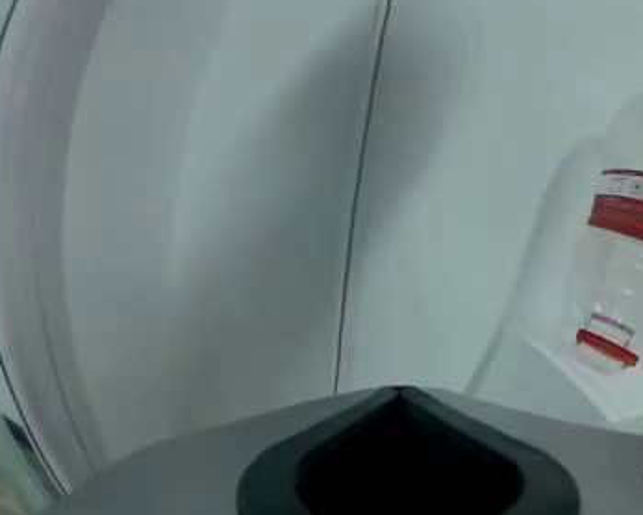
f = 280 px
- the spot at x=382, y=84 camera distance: 37.0 cm
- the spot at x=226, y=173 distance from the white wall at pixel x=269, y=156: 6.9 cm
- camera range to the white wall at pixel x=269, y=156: 40.8 cm
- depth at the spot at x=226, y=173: 41.7 cm
